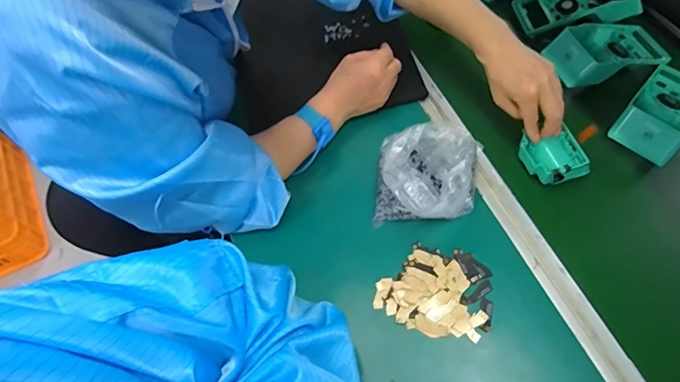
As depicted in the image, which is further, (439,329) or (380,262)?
(380,262)

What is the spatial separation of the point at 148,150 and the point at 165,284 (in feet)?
0.490

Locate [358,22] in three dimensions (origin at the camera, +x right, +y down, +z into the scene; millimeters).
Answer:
(32, -262, 678)

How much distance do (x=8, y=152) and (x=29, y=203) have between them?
20.2 centimetres

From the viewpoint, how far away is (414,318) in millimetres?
449

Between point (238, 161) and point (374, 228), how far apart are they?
6.80 inches

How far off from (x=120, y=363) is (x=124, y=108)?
0.205 m

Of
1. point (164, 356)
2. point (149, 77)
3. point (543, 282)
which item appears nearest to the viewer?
point (164, 356)

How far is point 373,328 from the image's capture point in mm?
454

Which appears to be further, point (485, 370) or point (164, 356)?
point (485, 370)

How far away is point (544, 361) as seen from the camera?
1.350 feet

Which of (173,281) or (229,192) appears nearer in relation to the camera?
(173,281)

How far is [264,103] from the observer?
0.660 meters

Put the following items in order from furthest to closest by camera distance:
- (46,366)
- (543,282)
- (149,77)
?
(543,282)
(149,77)
(46,366)

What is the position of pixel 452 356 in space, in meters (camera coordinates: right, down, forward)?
(0.118, 0.173, 0.428)

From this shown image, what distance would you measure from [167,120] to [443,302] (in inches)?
12.84

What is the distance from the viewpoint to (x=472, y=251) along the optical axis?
0.483m

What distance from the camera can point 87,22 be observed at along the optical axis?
12.34 inches

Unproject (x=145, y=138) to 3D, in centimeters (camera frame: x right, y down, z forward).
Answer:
(-16.4, -4.4, 38.4)

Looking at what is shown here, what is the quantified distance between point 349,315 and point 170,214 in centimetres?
21.4

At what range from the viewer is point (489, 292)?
18.10 inches

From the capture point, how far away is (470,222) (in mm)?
502

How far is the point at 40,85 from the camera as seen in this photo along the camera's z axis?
32.4cm
